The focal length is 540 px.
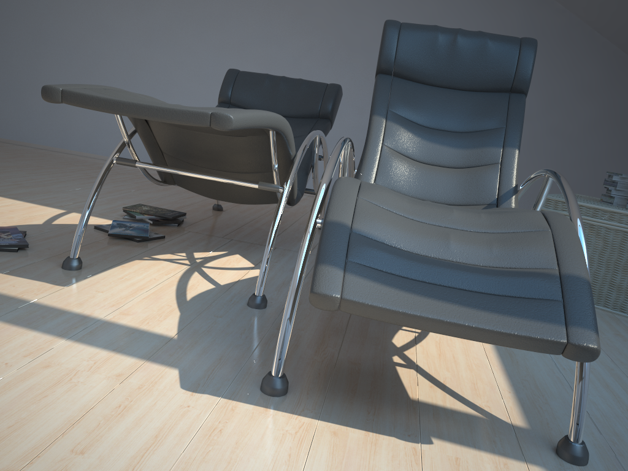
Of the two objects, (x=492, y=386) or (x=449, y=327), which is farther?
(x=492, y=386)

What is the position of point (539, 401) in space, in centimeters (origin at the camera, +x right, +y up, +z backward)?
(67, -49, -162)

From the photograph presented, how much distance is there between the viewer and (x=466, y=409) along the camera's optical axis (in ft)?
4.93

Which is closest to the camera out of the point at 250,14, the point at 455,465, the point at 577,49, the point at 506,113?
the point at 455,465

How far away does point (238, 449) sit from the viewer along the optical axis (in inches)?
45.9

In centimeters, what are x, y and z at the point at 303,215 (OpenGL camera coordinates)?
(-8, 15, -414)

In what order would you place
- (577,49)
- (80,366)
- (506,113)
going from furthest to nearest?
1. (577,49)
2. (506,113)
3. (80,366)

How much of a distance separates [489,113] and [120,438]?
2.07 meters

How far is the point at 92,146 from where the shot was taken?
554 centimetres

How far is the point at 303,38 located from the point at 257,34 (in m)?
0.44

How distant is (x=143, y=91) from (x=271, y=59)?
132 cm

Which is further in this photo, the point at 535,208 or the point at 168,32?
the point at 168,32

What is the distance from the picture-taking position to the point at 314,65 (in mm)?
5036

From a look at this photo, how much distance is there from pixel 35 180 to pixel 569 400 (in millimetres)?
3636

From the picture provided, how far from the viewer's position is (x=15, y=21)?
17.8ft

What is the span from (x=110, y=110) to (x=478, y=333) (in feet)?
4.04

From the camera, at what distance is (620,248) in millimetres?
2694

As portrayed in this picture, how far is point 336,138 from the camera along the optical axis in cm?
512

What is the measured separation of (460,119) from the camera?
2514mm

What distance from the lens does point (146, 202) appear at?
12.1 ft

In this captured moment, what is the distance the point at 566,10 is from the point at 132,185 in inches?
153

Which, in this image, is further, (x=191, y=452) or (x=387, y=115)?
(x=387, y=115)

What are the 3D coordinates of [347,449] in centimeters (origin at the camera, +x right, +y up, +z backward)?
(8, -48, -123)
